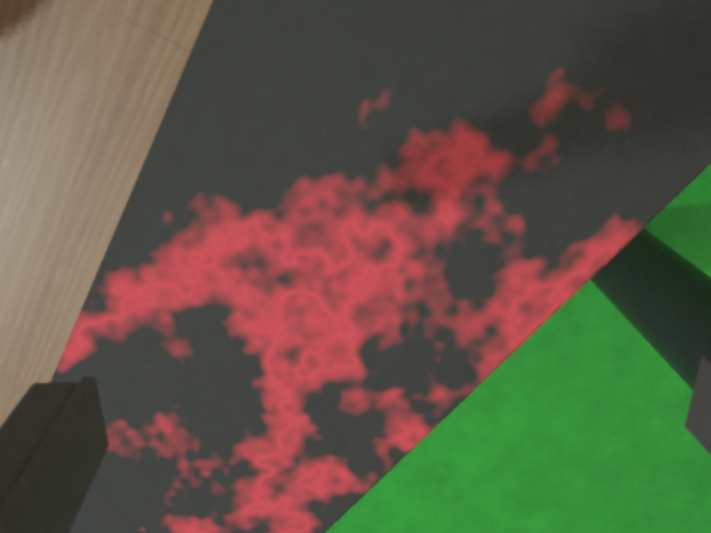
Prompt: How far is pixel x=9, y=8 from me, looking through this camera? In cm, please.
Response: Depth: 13.8 cm.

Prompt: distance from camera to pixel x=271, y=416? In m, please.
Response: Maybe 0.186 m.

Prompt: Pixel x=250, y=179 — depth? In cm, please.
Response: Maybe 15.7 cm.

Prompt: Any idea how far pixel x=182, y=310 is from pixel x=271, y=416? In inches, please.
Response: Best guess: 1.7 in.

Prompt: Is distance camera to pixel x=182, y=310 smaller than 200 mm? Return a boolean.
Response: True

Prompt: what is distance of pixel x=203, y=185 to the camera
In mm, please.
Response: 157 mm or so.

